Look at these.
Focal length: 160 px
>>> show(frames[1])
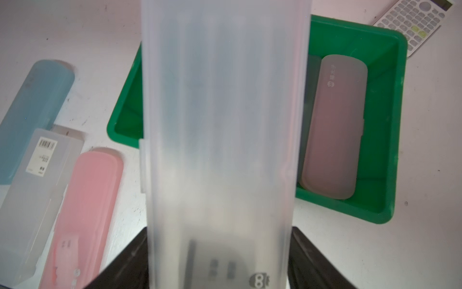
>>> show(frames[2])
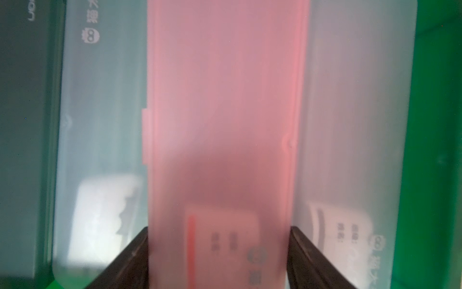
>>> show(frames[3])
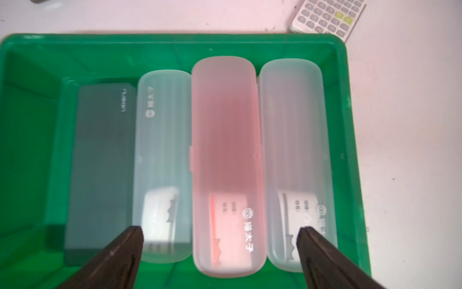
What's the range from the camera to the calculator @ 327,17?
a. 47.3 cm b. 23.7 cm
b
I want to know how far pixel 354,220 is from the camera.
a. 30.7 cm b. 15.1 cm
b
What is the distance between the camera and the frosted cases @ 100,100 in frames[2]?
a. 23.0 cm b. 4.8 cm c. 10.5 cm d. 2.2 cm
c
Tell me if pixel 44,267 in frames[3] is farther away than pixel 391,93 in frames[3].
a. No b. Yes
a
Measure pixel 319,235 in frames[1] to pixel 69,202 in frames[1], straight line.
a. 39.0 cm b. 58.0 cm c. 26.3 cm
a
